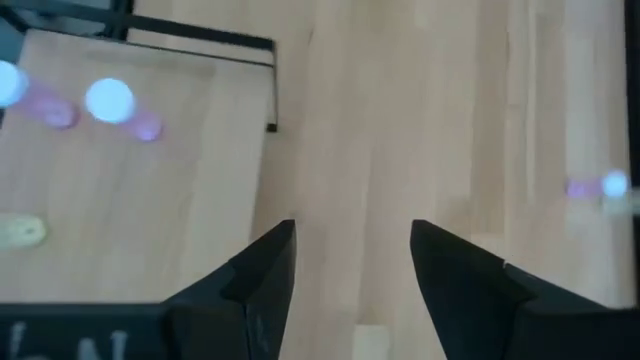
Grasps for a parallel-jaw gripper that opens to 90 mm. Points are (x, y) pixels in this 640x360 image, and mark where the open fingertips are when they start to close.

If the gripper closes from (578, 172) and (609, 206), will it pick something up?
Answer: Yes

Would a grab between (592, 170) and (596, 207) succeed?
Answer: Yes

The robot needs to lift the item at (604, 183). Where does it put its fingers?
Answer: [[589, 170], [597, 208]]

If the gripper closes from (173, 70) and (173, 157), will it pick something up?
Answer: No

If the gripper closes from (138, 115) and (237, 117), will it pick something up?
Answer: No

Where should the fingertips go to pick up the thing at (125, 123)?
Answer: [[108, 142], [154, 90]]

